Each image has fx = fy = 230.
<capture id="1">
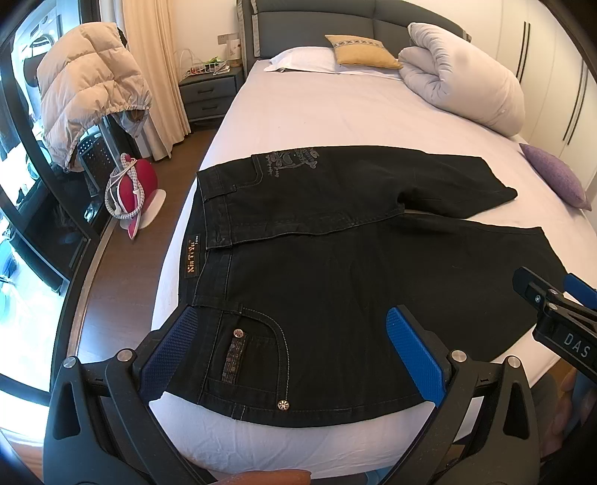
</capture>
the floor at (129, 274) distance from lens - 920mm
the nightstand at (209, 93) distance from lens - 1387mm
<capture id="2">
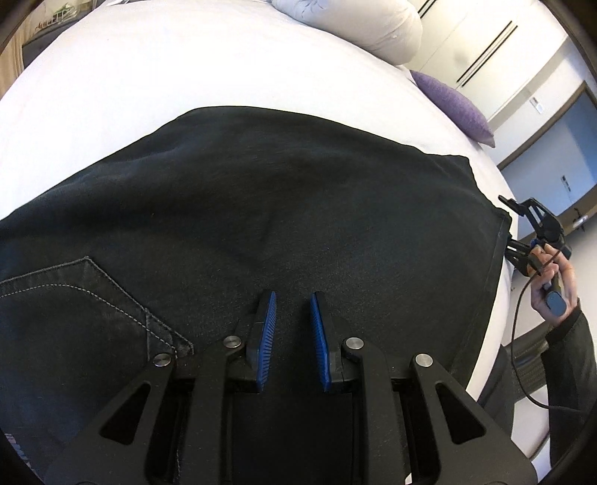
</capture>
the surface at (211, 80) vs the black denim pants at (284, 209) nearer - the black denim pants at (284, 209)
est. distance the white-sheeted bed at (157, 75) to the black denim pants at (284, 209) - 191mm
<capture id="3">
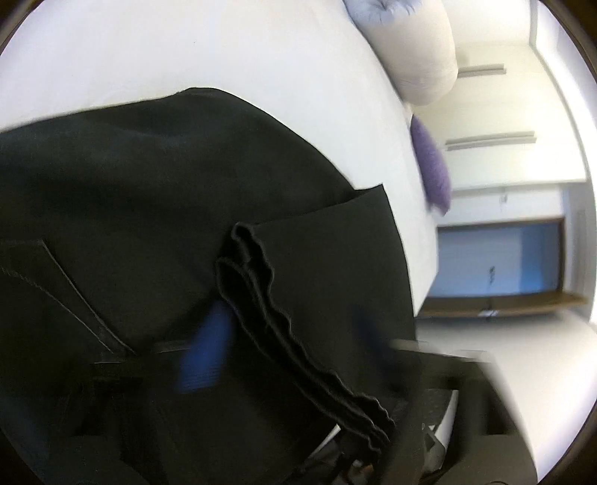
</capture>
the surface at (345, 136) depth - 286mm
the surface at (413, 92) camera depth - 742mm
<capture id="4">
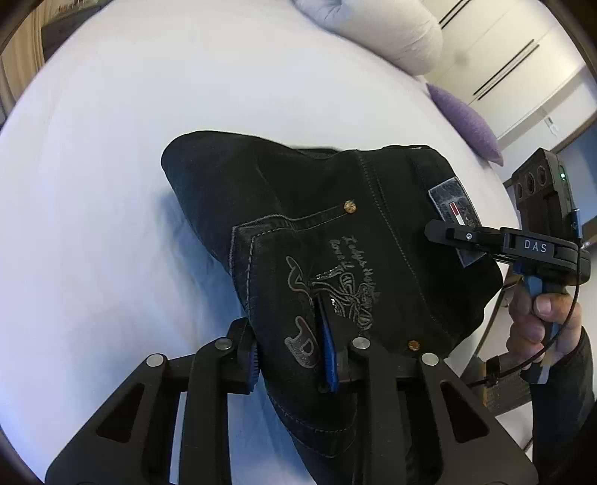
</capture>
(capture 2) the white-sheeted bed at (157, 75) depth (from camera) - 148mm
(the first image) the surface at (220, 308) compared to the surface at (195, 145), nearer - the surface at (220, 308)
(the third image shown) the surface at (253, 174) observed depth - 143mm
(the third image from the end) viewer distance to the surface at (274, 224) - 131mm
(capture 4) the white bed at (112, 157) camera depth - 158mm
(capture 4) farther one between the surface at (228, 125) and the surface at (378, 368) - the surface at (228, 125)
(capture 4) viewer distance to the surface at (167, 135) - 190mm
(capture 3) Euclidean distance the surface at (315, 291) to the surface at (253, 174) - 86mm
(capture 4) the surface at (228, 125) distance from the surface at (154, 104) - 100mm
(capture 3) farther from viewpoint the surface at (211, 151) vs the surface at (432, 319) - the surface at (432, 319)
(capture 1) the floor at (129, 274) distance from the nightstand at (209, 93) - 1375mm
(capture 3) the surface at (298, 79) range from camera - 209mm
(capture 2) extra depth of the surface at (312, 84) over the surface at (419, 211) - 51mm
